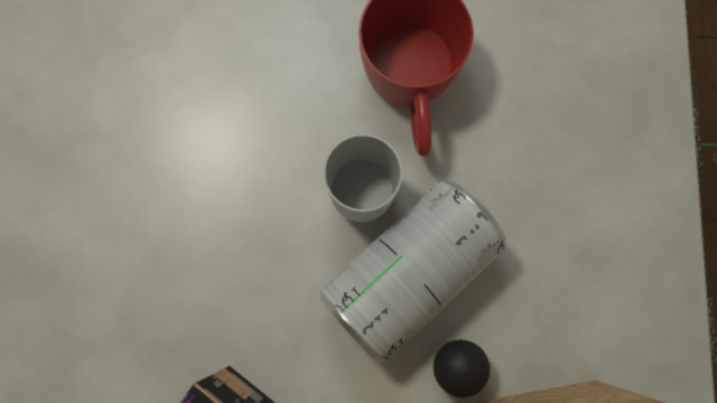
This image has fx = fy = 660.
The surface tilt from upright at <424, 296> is 59 deg.
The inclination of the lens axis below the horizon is 81 deg.
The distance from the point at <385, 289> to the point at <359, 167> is 11.0 centimeters.
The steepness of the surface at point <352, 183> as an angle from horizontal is 0 deg.
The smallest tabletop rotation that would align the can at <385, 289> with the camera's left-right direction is 43 deg.
